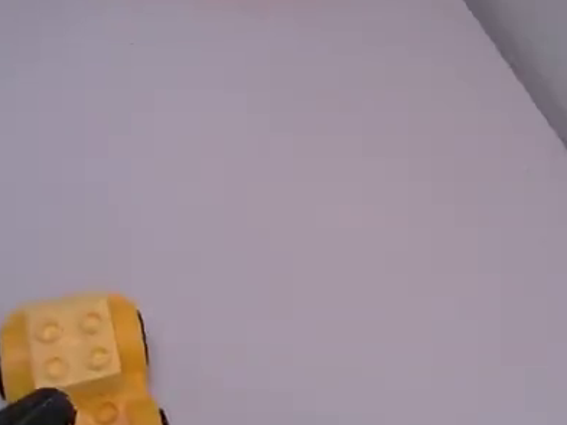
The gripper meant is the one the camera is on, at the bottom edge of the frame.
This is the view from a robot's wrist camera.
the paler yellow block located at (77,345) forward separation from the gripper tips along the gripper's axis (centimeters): 11.4
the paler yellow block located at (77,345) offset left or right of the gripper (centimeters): 11.0 to the left
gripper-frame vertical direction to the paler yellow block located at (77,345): down
